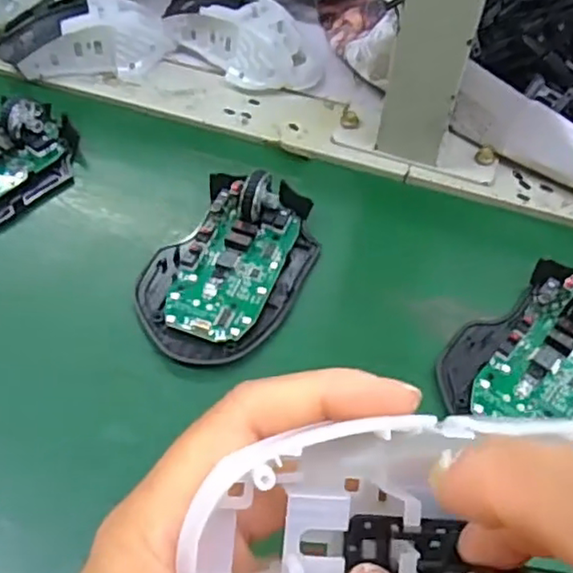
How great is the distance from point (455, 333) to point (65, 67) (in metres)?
0.30

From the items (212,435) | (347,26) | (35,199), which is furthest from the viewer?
(347,26)

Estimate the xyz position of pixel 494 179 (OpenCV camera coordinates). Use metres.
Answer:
(0.120, -0.062, 0.374)

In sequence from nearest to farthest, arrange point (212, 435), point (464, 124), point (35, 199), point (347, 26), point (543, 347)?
point (212, 435)
point (543, 347)
point (35, 199)
point (464, 124)
point (347, 26)

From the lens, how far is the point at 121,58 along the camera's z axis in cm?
41.7

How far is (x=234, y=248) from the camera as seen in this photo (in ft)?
1.06

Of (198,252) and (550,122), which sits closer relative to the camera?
(198,252)

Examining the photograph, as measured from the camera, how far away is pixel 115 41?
0.41 meters

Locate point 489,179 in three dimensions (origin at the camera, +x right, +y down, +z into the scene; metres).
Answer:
(0.117, -0.061, 0.373)

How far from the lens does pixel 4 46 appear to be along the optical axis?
0.41 metres

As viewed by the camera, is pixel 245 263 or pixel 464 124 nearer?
pixel 245 263

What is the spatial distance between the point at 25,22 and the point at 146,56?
0.08 m

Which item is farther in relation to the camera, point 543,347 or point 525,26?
point 525,26

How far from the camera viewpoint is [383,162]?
0.38 meters

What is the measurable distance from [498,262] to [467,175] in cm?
6.0

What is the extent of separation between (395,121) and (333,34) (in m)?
0.14

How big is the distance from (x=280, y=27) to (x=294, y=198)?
14.1 centimetres

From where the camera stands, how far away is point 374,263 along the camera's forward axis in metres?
0.34

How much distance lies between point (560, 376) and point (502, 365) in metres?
0.03

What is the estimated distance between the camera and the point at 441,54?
32.3 cm

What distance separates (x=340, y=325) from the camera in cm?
31.4

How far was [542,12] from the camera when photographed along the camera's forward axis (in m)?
0.40

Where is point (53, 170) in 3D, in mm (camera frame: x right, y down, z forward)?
(-130, -65, 356)
